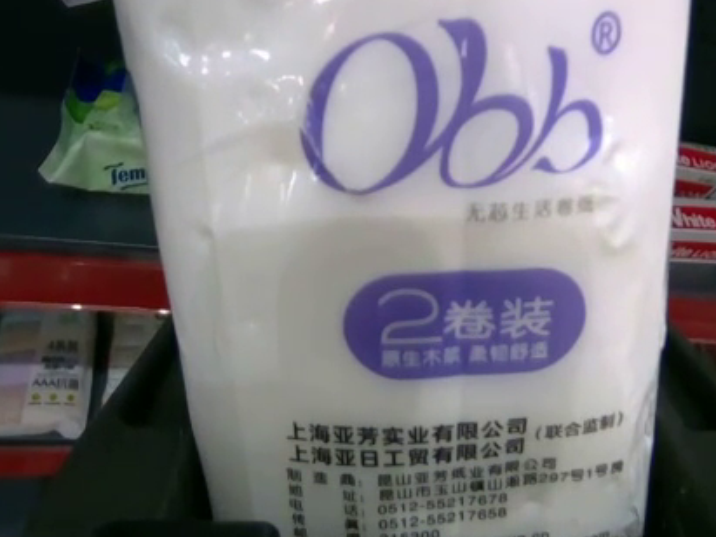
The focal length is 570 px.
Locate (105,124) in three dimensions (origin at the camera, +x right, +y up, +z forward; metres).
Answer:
(-0.162, 0.092, 0.364)

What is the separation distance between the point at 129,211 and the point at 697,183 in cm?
45.4

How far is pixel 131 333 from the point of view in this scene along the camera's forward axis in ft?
2.444

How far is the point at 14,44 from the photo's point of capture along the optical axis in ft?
1.450

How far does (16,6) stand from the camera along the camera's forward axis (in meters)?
0.458

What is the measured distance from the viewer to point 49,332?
720 millimetres

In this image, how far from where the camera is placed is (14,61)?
43.4cm

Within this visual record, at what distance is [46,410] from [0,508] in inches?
11.75

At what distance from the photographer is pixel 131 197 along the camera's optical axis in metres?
0.388

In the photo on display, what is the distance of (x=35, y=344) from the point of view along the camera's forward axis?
70.8cm

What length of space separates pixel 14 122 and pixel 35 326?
1.313 feet

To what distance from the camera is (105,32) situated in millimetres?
466

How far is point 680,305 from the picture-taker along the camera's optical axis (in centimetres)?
45.0

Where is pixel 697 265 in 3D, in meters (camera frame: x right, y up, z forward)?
(0.280, 0.002, 0.465)

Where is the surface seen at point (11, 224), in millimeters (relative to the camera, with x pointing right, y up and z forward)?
(-218, 28, 357)
